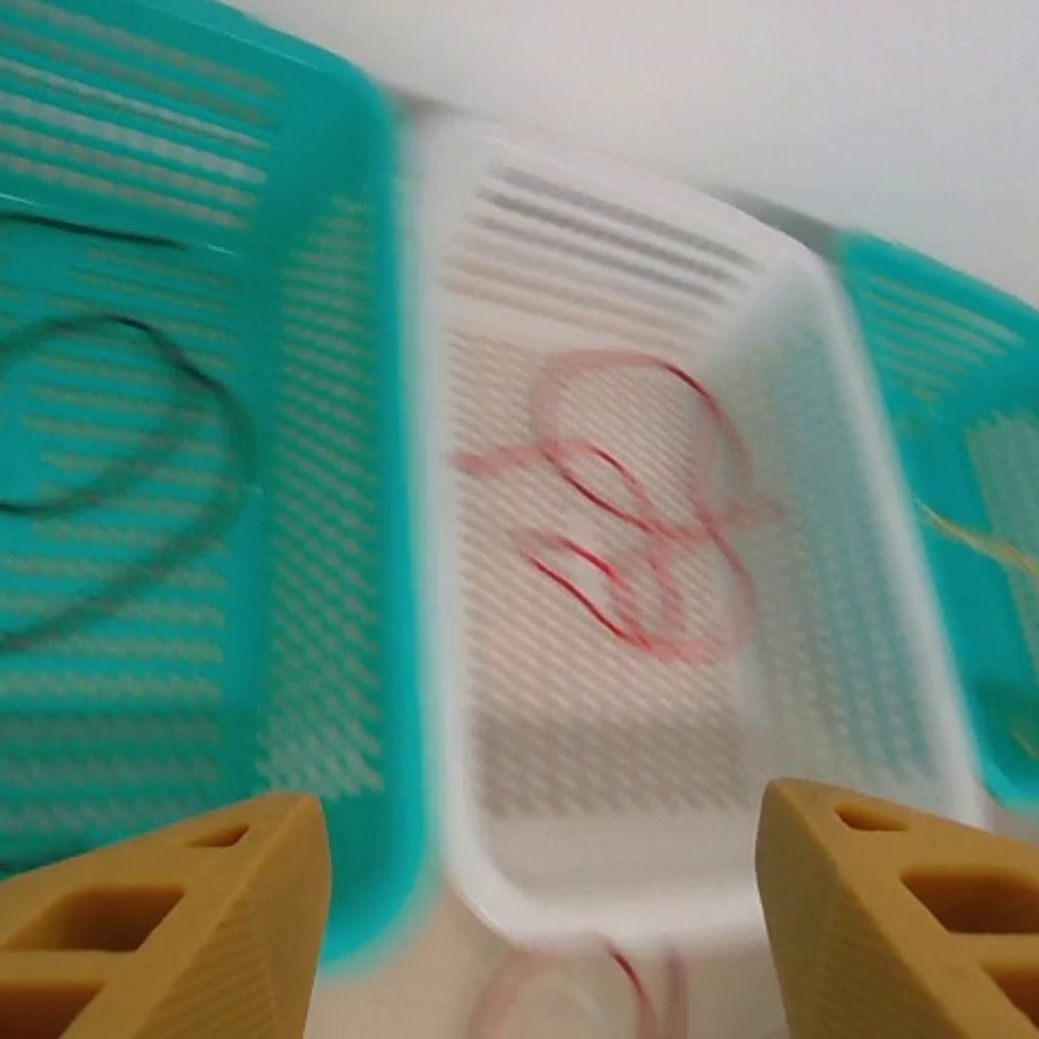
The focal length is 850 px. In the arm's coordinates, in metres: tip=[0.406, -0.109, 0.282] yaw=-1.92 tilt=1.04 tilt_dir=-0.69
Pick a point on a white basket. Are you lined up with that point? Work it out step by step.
White basket: pixel (607, 769)
Spot straight below the gripper: (161, 917)
Error right in the picture ≈ 0.189 m
Error up in the picture ≈ 0.070 m
Picture right, in the arm's axes = (cos(yaw), sin(yaw)) = (cos(-1.92), sin(-1.92)) = (-0.342, -0.940)
Picture up, in the arm's axes = (-sin(yaw), cos(yaw)) = (0.940, -0.342)
Move = error right × picture right + error up × picture up = 0.189 × (-0.342, -0.940) + 0.070 × (0.940, -0.342) = (0.001, -0.202) m
Target = tip + move = (0.406, -0.109) + (0.001, -0.202) = (0.407, -0.311) m
Length of the move = √(0.001² + (-0.202)²) = 0.202 m
Lined up (within 0.02 m)? 0.202 ≥ 0.02, so no
